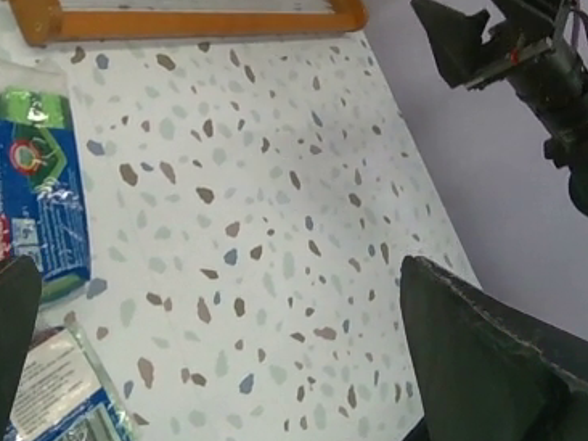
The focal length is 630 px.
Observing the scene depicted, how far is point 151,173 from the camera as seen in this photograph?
0.491 metres

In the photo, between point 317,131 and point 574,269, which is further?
point 574,269

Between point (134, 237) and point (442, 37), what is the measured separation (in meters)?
0.293

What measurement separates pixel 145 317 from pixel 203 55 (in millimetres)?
270

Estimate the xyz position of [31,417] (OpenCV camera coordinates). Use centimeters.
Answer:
(-12.5, 9.3, 29.7)

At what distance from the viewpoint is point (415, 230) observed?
780mm

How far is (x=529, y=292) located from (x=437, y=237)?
0.157m

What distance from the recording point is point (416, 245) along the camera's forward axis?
0.770m

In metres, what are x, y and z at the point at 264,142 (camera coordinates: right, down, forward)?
(-0.030, -0.077, 0.613)

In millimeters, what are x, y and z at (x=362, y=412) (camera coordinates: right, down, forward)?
(60, 172, 586)

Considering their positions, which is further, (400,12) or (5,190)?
(400,12)

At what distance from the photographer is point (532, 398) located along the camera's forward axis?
86 mm

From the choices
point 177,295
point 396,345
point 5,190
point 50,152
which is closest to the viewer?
point 5,190

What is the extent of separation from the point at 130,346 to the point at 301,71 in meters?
0.400

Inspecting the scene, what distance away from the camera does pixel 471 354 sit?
107 mm

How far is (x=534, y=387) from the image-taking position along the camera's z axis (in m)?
0.085

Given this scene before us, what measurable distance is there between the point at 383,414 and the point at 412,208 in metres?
0.276

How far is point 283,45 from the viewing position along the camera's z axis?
0.700 m

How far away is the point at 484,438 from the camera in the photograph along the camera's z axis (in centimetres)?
10.3

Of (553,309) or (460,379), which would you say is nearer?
(460,379)

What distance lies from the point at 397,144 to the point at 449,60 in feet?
1.023

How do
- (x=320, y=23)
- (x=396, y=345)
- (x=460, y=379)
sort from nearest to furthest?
(x=460, y=379) < (x=396, y=345) < (x=320, y=23)

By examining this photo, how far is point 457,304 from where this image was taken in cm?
11.4
